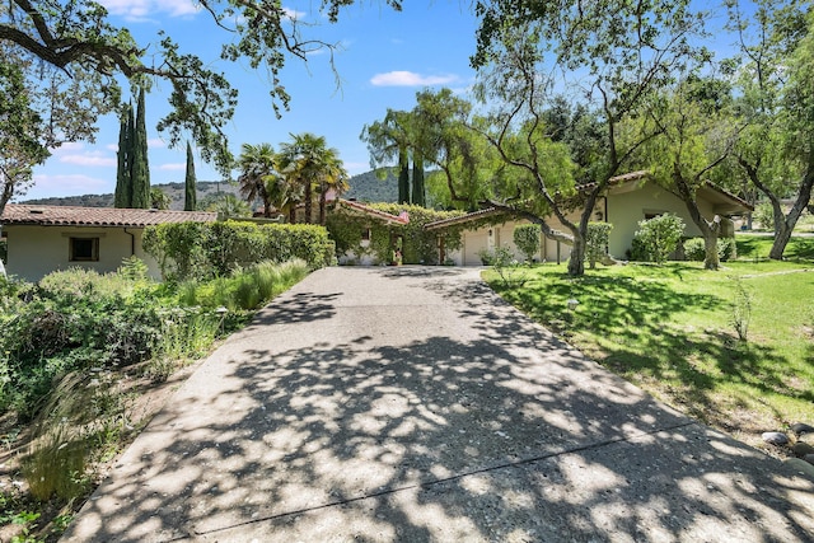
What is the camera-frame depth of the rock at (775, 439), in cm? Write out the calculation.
Edge pixels: (761, 436), (789, 440)
Actual size across the line of sight: about 25.0 cm
Size in the image = sqrt((789 - 761)^2 + (440 - 436)^2) = 28 px
Focal length: about 410 px
Depth = focal length * actual size / size in the image = 410 * 25.0 / 28 = 366.1 cm
